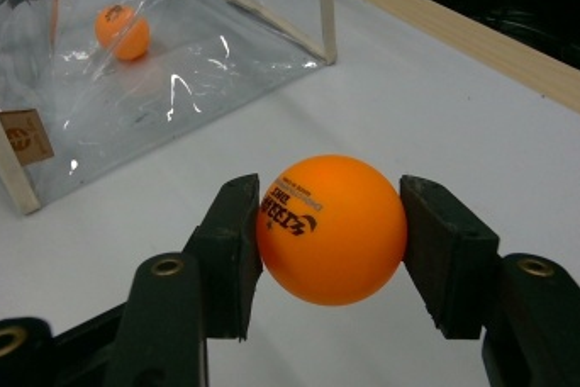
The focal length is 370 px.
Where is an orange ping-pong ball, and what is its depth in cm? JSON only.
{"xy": [331, 224], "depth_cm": 8.2}
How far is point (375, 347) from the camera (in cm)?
17.0
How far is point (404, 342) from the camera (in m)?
0.172
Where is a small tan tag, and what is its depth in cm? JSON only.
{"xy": [21, 123], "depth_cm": 19.9}
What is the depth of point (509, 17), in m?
1.596
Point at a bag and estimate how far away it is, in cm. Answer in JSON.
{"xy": [73, 109], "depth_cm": 27.4}
